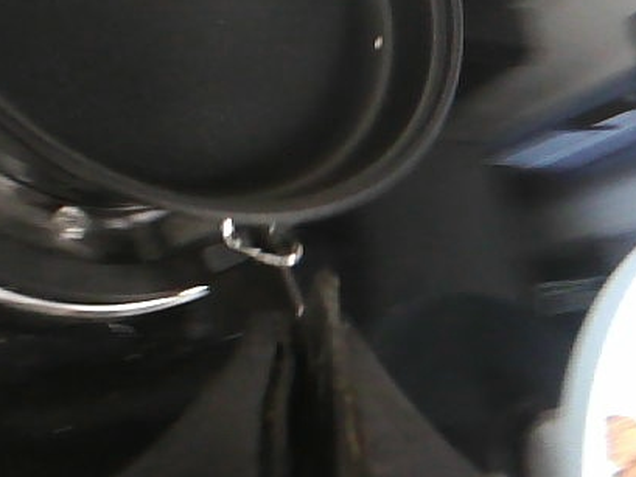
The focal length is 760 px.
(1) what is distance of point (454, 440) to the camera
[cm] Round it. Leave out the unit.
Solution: 30
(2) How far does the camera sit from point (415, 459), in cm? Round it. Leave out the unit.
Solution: 8
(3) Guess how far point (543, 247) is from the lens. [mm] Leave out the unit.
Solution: 361
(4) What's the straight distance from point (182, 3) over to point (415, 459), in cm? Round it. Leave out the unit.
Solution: 17
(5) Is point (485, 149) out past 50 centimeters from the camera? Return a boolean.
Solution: False
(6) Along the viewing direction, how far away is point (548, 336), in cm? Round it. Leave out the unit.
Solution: 35
